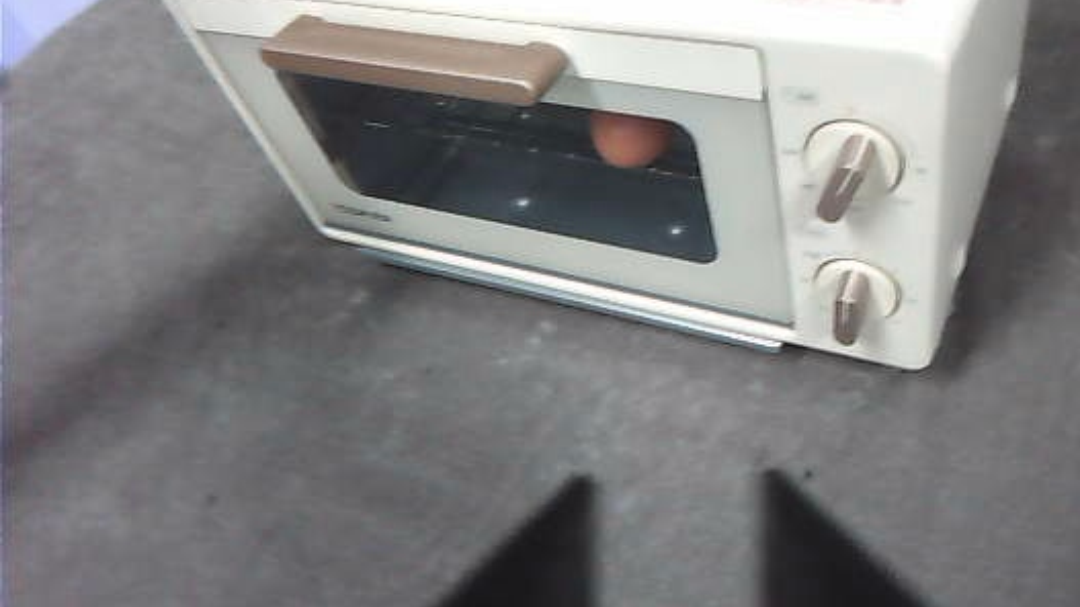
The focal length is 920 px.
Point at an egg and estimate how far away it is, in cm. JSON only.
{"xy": [630, 140], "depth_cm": 40.9}
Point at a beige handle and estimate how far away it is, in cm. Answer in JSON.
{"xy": [421, 62], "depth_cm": 36.2}
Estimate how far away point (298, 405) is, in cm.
50.5
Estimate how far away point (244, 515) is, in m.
0.46
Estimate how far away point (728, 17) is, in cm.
31.9
